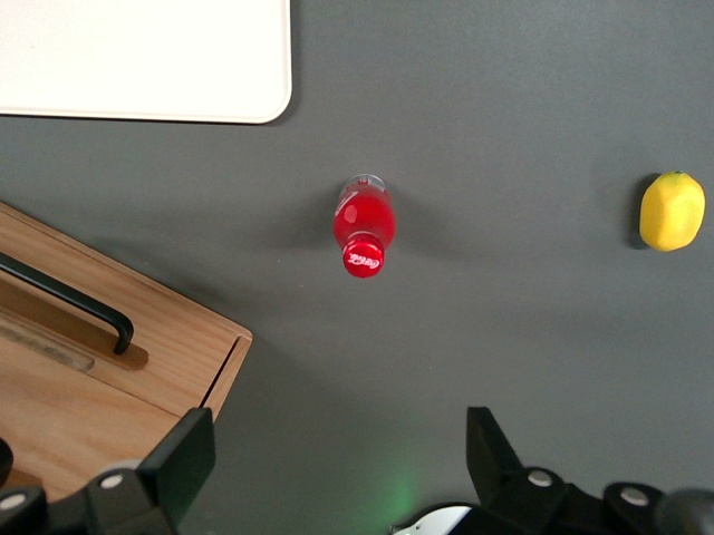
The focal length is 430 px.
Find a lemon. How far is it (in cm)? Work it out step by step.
Location: (673, 201)
Endpoints: (669, 250), (675, 171)
Span in the image = √((675 − 669)² + (250 − 171)²) = 79 px
Actual span ≈ 7.9 cm
Depth = focal length × actual span ÷ span in the image = 430 × 7.9 ÷ 79 = 43.0 cm
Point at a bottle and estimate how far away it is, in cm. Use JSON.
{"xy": [365, 223], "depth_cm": 31.7}
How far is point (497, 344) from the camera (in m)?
0.522
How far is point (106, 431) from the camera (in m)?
0.302
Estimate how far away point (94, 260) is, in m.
0.455
